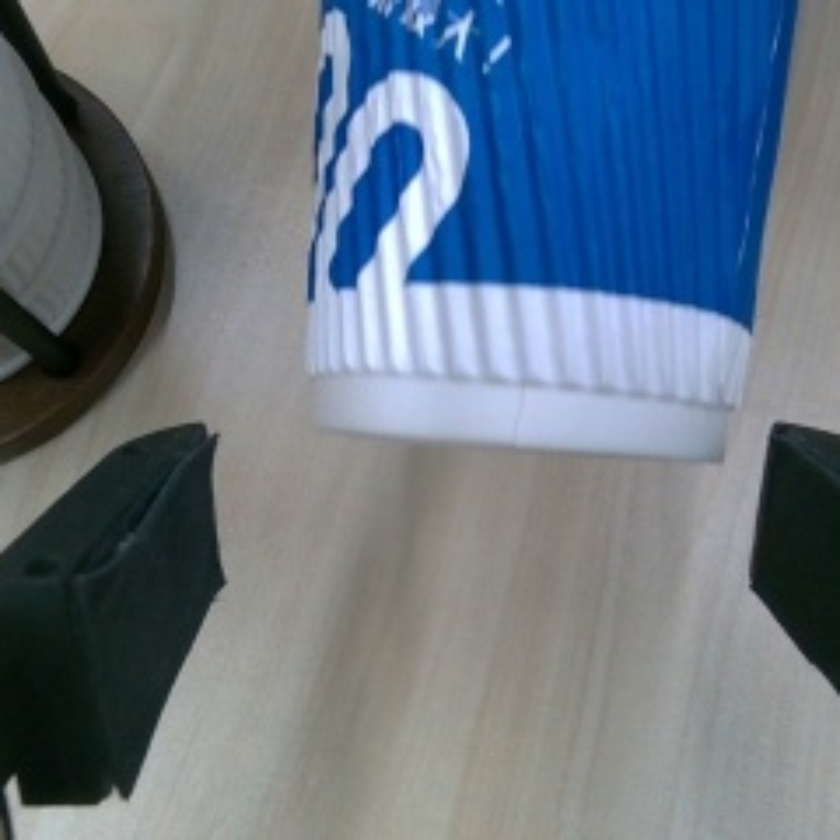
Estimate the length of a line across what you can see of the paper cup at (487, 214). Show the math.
Real span ≈ 5.1 cm
Opposite edges: (319, 204), (759, 231)
Span in the image = √((759 − 319)² + (231 − 204)²) = 441 px
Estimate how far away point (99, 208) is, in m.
0.172
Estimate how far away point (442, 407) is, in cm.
8.0
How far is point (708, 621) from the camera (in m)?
0.171
